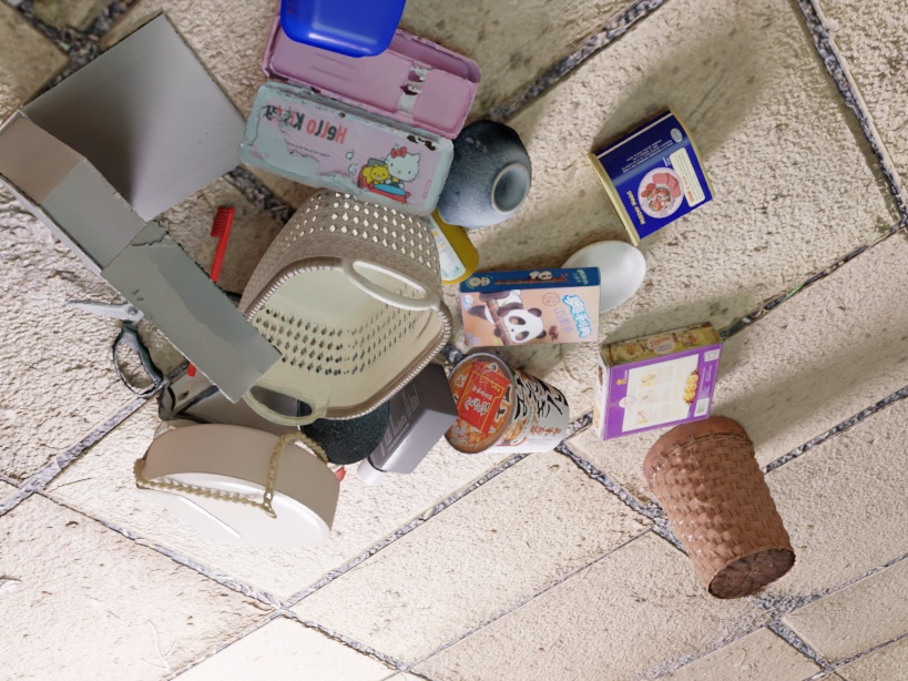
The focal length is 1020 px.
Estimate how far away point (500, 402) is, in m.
1.173
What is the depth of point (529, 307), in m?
1.117
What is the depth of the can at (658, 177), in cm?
103.8
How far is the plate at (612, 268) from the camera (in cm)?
114.3
